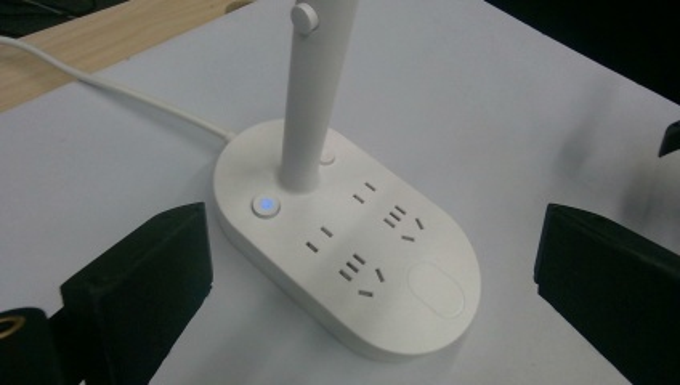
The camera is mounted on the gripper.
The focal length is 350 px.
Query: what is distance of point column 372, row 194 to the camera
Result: 22 cm.
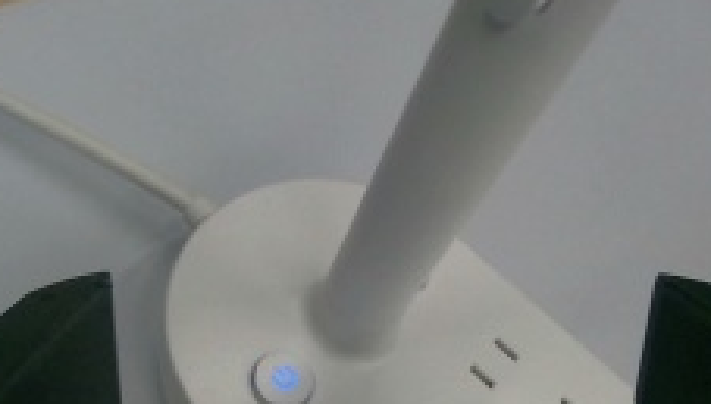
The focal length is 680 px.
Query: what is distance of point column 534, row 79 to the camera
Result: 11 cm.
